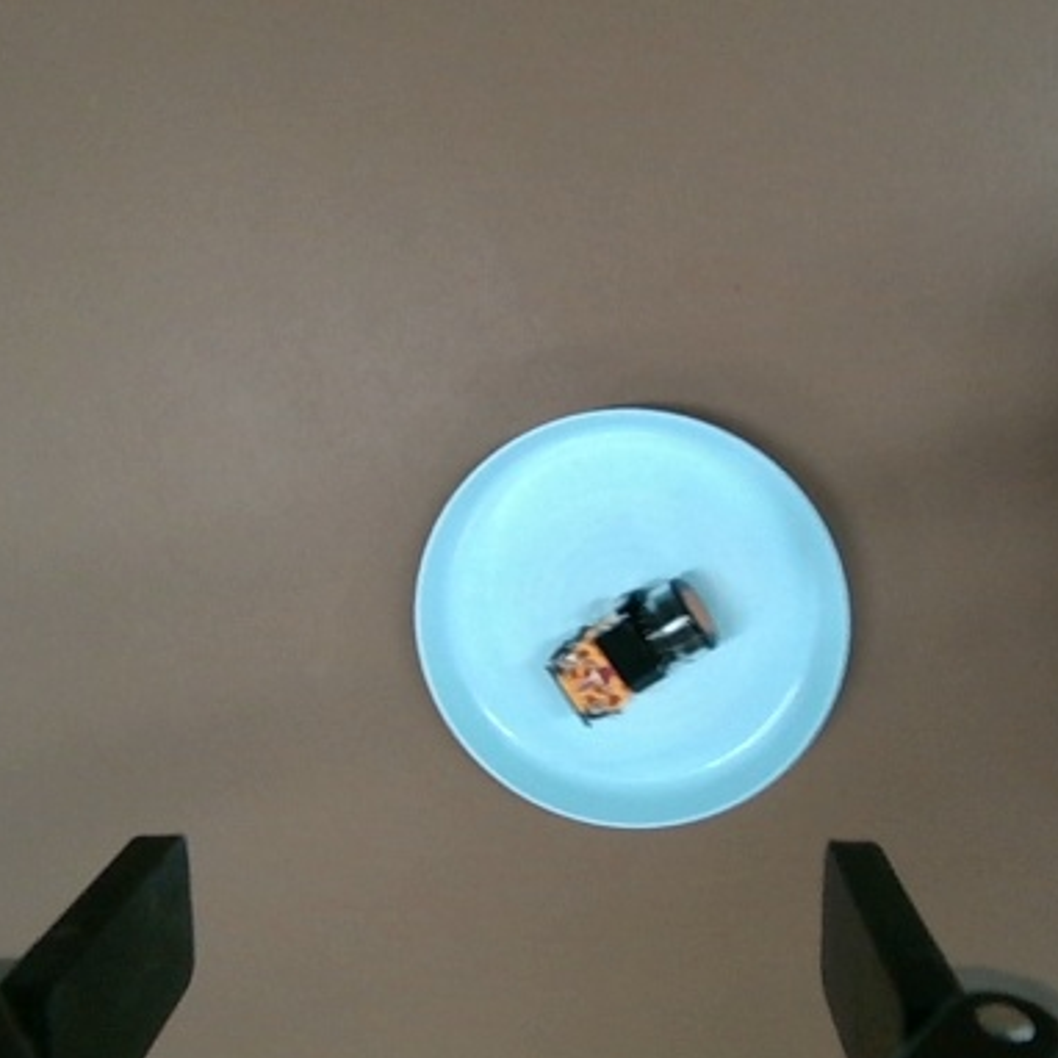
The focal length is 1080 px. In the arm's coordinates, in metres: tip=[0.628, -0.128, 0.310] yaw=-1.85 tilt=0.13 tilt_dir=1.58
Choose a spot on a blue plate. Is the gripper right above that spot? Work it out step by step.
Blue plate: pixel (594, 508)
Where the gripper would land: (637, 549)
Offset right in the picture ≈ -0.019 m
Offset up in the picture ≈ 0.019 m
Picture right, in the arm's axes = (cos(yaw), sin(yaw)) = (cos(-1.85), sin(-1.85)) = (-0.276, -0.961)
Picture up, in the arm's axes = (-sin(yaw), cos(yaw)) = (0.961, -0.276)
Move = offset right × picture right + offset up × picture up = -0.019 × (-0.276, -0.961) + 0.019 × (0.961, -0.276) = (0.024, 0.013) m
Goal = tip + move = (0.628, -0.128) + (0.024, 0.013) = (0.652, -0.115) m
Distance to move = √(0.024² + 0.013²) = 0.027 m
Lined up (within 0.02 m)? 0.027 ≥ 0.02, so no
